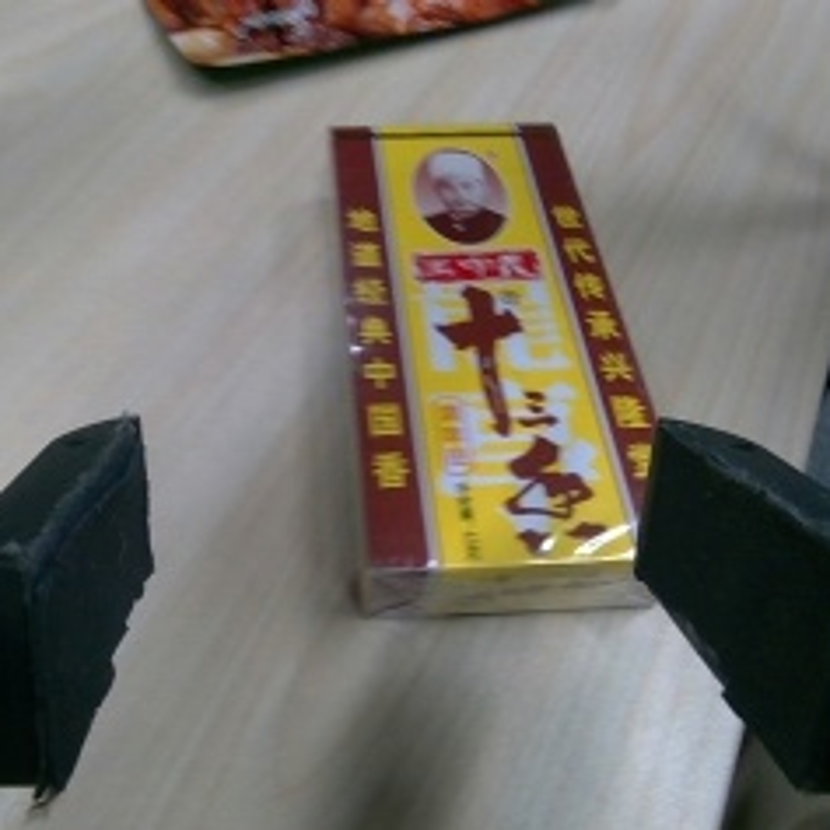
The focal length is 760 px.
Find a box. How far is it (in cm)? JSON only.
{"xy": [502, 397], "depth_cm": 14.6}
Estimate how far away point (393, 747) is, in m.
0.13
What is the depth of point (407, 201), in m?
0.17
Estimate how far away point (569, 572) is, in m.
0.13
